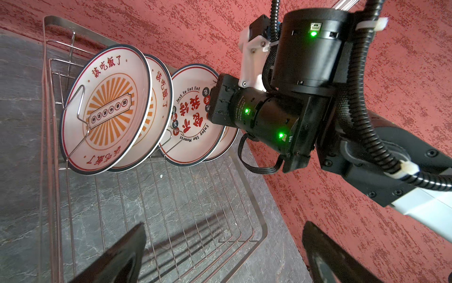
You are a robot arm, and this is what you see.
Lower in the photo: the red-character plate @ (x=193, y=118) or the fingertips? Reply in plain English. The fingertips are lower in the photo.
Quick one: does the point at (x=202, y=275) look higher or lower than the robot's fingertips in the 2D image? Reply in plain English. The point at (x=202, y=275) is lower in the 2D image.
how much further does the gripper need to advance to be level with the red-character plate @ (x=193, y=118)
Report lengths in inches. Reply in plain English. Approx. 10.1 inches.
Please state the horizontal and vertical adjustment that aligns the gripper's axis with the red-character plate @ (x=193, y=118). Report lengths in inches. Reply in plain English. It's 2.5 inches to the left and 0.9 inches down in the gripper's frame.
